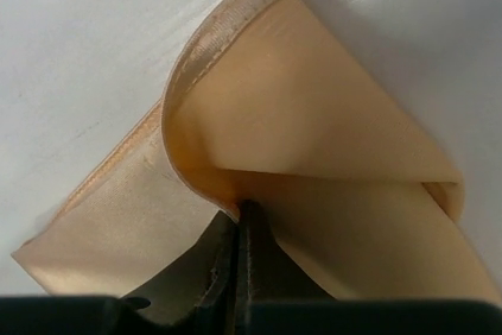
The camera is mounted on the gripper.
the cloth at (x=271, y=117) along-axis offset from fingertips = 0.012m.
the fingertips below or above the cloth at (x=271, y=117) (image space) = Below.
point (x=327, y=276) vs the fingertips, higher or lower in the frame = Lower.
